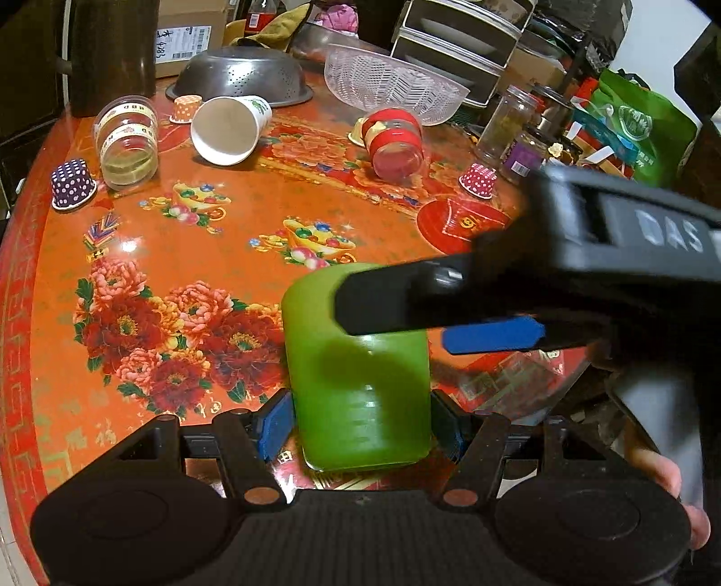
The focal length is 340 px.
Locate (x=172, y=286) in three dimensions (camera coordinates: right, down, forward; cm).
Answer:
(-12.3, -2.1, 19.5)

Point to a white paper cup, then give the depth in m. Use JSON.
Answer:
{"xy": [227, 128], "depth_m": 0.257}

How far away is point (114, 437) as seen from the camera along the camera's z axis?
5.18 inches

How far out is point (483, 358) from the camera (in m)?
0.235

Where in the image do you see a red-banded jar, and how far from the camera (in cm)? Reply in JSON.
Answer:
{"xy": [397, 142], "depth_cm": 29.9}

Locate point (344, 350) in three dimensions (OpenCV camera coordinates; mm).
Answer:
(-6, 12, 129)

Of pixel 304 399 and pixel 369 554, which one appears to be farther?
pixel 304 399

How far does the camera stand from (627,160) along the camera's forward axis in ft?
2.093

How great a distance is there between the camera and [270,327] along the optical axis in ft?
0.657

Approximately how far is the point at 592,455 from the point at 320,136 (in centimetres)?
42.1

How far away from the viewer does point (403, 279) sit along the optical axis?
0.275 ft

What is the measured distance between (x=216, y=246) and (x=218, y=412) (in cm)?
12.5

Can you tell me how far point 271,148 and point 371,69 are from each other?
18.5 centimetres

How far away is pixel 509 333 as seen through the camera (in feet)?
0.517

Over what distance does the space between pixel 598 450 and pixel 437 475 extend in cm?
12.0

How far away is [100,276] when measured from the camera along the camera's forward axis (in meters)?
0.180

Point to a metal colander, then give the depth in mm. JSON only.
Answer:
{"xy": [240, 75], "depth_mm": 364}

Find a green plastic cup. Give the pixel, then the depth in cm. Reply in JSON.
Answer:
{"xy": [355, 374], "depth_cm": 12.8}

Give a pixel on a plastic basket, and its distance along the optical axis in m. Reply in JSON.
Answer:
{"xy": [392, 83], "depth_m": 0.367}

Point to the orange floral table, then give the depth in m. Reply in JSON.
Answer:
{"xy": [235, 252], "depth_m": 0.227}

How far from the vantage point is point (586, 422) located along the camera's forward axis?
75.1 centimetres

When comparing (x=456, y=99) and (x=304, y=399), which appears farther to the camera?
(x=456, y=99)

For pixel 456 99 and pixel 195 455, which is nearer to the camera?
pixel 195 455
